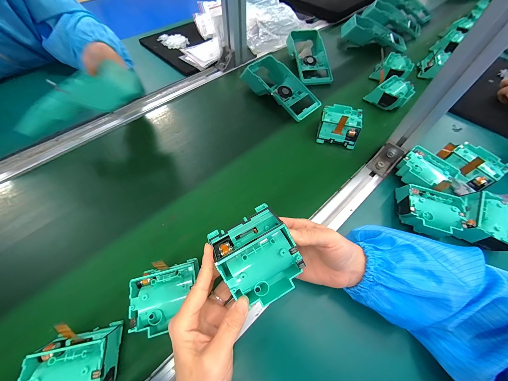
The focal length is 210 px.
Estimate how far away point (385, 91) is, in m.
0.46
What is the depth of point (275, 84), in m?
0.46
